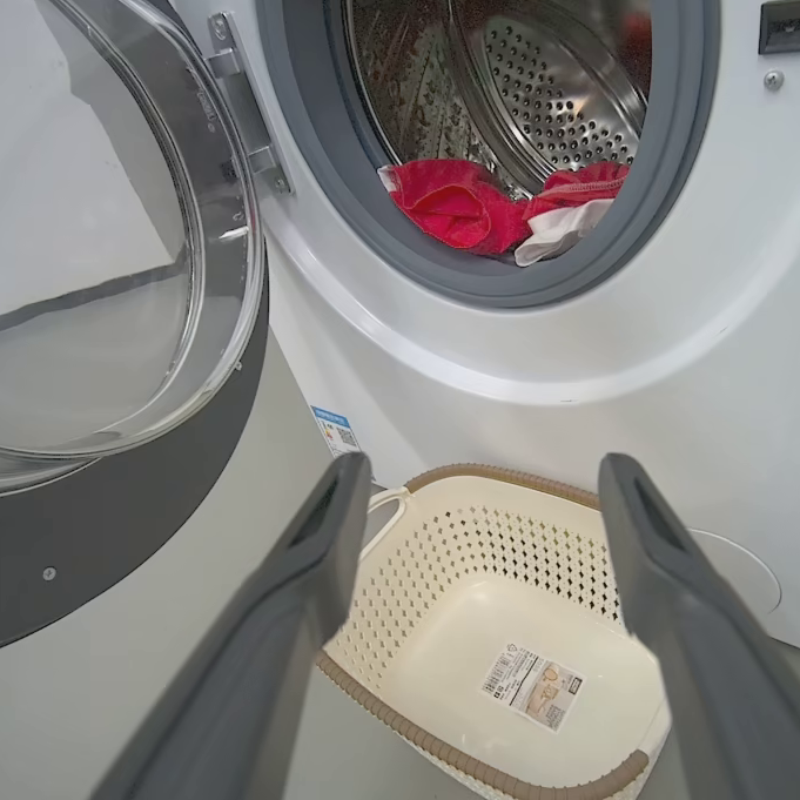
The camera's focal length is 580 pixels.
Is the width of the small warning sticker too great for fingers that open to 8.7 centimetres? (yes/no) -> No.
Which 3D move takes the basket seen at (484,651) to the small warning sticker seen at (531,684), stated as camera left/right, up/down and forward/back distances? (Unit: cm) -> Right 4.2 centimetres; down 1.6 centimetres; back 3.8 centimetres.
